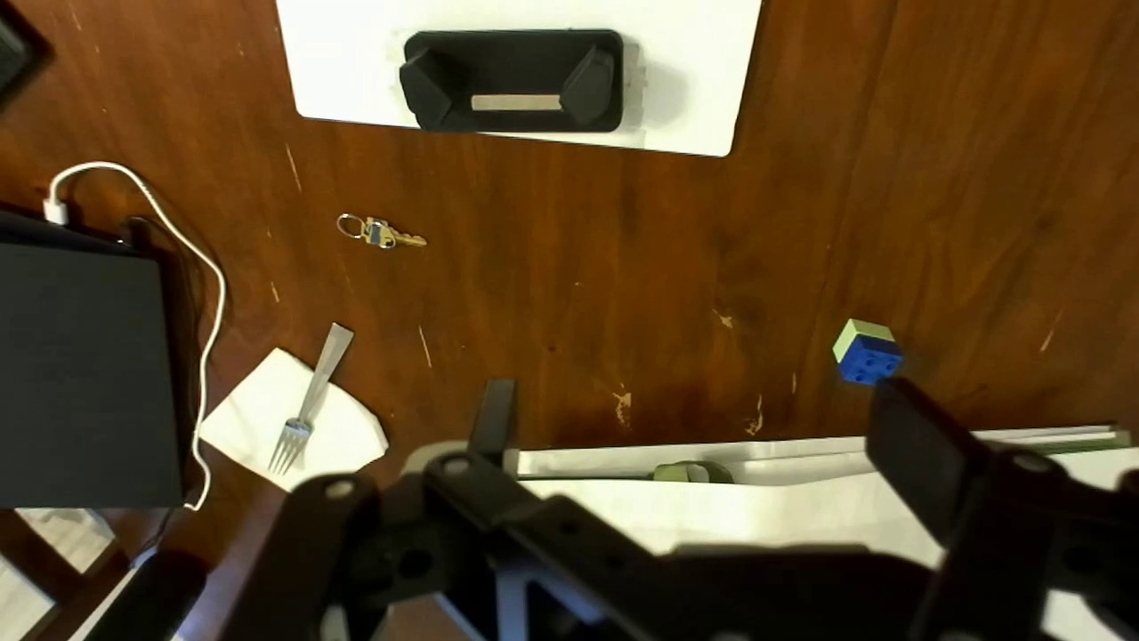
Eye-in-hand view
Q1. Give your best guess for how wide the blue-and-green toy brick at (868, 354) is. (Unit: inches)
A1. 2 in

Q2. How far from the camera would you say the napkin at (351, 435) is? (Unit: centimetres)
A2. 65 cm

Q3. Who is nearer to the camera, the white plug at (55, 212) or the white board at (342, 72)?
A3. The white board

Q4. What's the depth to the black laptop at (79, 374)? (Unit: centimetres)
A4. 58 cm

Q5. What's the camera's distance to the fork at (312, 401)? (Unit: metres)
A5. 0.63 m

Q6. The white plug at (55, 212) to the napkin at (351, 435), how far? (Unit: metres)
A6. 0.30 m

